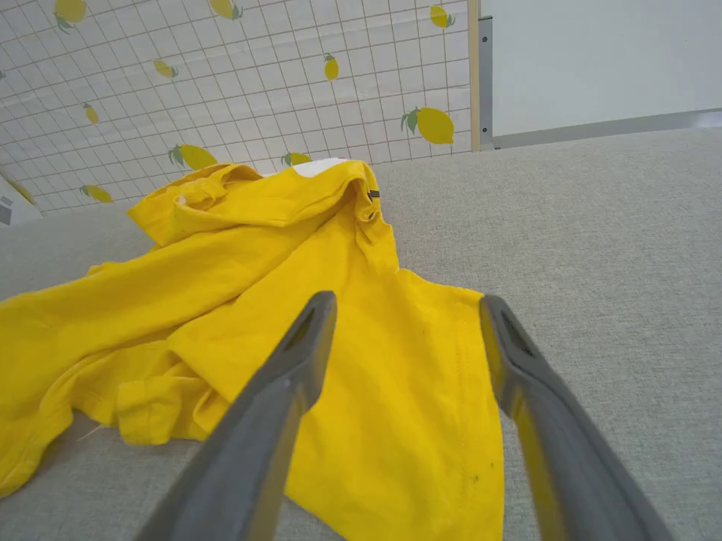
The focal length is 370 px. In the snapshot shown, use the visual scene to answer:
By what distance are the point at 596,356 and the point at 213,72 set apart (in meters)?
0.919

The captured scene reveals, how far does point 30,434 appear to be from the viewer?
0.663 feet

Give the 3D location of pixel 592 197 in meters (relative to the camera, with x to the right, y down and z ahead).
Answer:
(0.180, -0.057, 0.273)

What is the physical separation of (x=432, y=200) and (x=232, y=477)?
0.922ft

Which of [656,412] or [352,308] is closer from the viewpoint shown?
[656,412]

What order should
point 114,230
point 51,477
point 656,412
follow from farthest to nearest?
1. point 114,230
2. point 51,477
3. point 656,412

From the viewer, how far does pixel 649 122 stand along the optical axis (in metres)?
0.936

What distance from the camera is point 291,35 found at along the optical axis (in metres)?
0.760

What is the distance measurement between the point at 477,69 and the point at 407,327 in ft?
2.463

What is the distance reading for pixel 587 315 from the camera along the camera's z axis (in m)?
0.193

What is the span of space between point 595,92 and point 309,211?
1.015 m

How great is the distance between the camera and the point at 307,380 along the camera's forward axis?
8.4cm

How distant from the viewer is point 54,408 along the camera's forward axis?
0.674 ft

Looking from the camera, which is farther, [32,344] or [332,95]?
[332,95]

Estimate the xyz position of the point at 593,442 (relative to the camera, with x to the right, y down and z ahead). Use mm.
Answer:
(40, 30, 60)

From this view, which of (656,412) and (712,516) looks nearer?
(712,516)

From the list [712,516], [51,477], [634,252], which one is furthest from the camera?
[634,252]

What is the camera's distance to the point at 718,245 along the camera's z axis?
21.2 centimetres

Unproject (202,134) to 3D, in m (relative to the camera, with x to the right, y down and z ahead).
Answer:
(-0.383, -0.331, 0.933)

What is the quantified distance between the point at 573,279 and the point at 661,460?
10.5 cm

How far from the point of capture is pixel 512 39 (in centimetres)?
85.8

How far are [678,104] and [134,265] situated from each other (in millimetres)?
1271

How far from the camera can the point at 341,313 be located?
226mm
